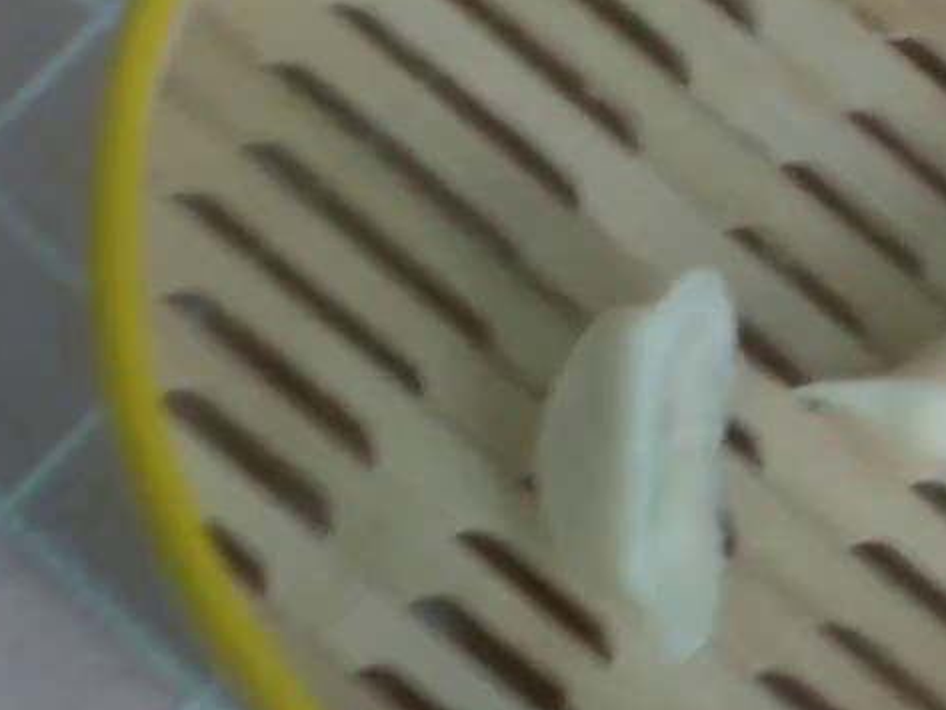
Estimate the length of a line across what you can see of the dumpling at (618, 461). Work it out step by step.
Real size ≈ 2.9 cm
Edges: (536, 458), (722, 467)
Size in the image = √((722 - 536)² + (467 - 458)²) = 186 px
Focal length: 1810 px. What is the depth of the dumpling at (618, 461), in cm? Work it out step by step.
Depth = focal length × real size / size in the image = 1810 × 2.9 / 186 = 28.2 cm
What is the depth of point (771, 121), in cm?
29.6
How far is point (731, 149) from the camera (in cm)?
29.6
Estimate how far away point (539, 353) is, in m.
0.294
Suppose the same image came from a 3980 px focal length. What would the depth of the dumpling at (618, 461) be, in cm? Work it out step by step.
Depth = focal length × real size / size in the image = 3980 × 2.9 / 186 = 62.1 cm
